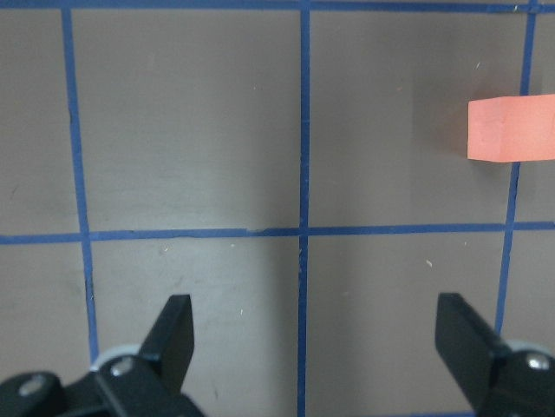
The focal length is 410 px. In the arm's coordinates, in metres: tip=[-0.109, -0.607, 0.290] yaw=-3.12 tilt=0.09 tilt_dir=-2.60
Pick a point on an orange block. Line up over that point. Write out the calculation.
Orange block: pixel (512, 129)
Going straight down, the gripper lands at: (280, 199)
Offset right in the image ≈ 0.222 m
Offset up in the image ≈ 0.072 m
Image right, in the arm's axes = (cos(yaw), sin(yaw)) = (cos(-3.12), sin(-3.12)) = (-1.000, -0.022)
Image up, in the arm's axes = (-sin(yaw), cos(yaw)) = (0.022, -1.000)
Move = offset right · image right + offset up · image up = 0.222 · (-1.000, -0.022) + 0.072 · (0.022, -1.000) = (-0.220, -0.077) m
Goal = tip + move = (-0.109, -0.607) + (-0.220, -0.077) = (-0.329, -0.684) m
Length of the move = √((-0.220)² + (-0.077)²) = 0.233 m
Lined up before the move (within 0.02 m)? 0.233 ≥ 0.02, so no
